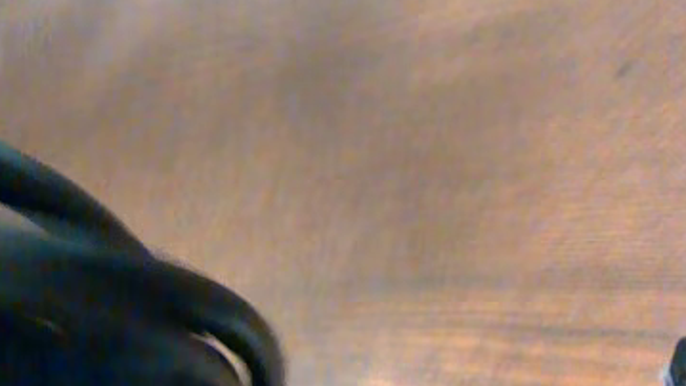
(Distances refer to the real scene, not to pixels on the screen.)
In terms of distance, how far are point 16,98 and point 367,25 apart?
1.069 feet

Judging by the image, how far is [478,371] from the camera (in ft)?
0.83

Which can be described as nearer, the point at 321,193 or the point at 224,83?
the point at 321,193

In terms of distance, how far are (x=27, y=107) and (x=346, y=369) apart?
35.0cm

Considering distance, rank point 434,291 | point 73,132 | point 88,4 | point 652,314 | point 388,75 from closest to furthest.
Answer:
point 652,314
point 434,291
point 388,75
point 73,132
point 88,4

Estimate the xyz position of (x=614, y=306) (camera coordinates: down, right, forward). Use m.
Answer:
(0.043, 0.103, 0.228)

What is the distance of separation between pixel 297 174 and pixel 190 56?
12.9 cm

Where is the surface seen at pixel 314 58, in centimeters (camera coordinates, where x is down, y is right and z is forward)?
(-7.5, -1.5, 34.3)

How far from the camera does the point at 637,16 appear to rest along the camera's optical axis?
24.4 cm

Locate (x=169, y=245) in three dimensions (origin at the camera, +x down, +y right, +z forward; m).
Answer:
(0.030, -0.098, 0.372)

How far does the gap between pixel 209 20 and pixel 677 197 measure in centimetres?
29.9

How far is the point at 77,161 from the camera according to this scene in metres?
0.44

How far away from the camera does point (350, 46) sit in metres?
0.33

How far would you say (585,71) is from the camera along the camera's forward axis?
0.25 metres

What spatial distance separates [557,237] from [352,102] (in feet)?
0.42

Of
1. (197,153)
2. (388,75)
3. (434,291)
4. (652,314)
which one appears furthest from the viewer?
(197,153)

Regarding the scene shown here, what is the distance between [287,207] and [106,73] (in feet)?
0.67

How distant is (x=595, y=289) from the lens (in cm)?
23.2

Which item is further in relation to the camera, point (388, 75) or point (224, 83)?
point (224, 83)

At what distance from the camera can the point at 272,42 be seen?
364 millimetres

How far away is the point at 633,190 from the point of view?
0.23 metres

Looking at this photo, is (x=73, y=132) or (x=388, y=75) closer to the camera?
(x=388, y=75)

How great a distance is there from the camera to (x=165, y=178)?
0.39 meters
